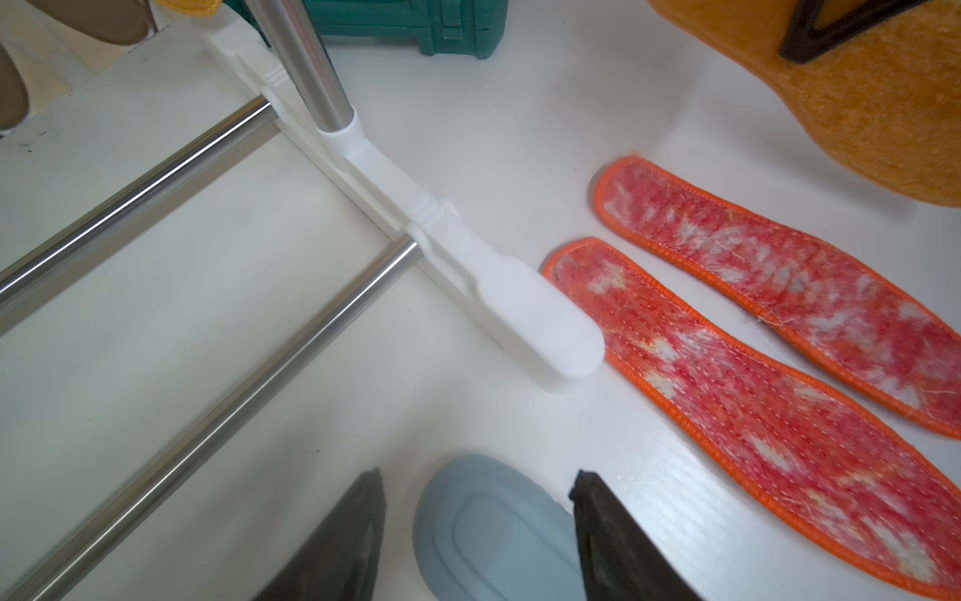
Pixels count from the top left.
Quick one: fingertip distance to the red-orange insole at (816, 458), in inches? 7.6
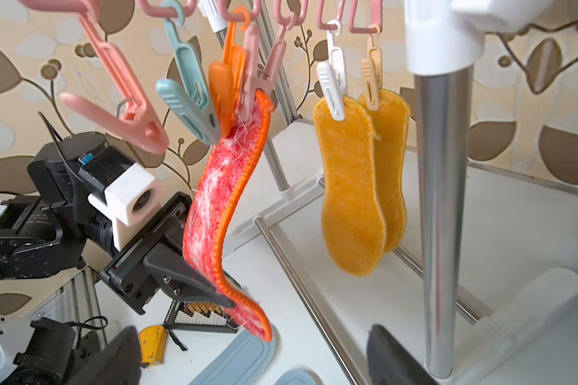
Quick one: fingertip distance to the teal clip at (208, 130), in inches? 4.8
